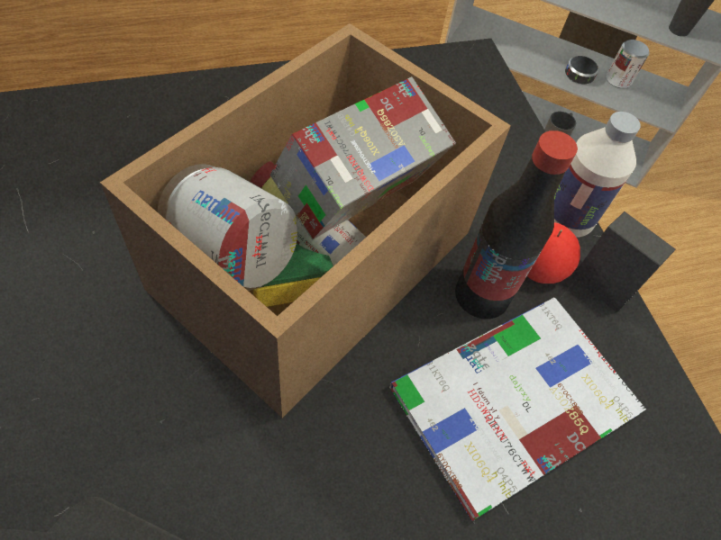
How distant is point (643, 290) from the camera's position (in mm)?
1636

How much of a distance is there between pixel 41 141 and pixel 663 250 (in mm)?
699

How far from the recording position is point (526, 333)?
630mm

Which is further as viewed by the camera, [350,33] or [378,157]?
[350,33]

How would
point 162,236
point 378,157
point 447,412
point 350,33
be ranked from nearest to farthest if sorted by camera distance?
point 162,236 → point 378,157 → point 447,412 → point 350,33

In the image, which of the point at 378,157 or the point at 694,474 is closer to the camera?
the point at 378,157

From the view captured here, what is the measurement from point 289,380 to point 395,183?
0.641ft

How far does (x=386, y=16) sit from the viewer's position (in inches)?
41.07

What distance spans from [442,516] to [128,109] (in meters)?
0.60

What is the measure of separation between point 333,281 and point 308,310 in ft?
0.10

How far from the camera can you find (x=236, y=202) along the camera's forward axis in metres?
0.49

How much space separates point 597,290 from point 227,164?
41.4 centimetres

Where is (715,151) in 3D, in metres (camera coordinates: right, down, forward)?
(1.119, -0.374, 1.944)

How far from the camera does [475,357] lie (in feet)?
2.00

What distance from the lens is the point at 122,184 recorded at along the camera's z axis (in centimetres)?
49.4

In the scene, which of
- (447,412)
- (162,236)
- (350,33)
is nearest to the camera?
(162,236)

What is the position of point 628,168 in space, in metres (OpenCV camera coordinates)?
(0.276, -0.104, 0.633)

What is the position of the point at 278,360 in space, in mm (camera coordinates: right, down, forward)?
(-62, 68, 466)

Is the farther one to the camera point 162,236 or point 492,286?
point 492,286

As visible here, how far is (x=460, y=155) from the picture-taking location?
1.779ft

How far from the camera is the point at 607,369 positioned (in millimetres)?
616

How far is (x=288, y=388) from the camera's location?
532 mm

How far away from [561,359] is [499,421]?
0.10m
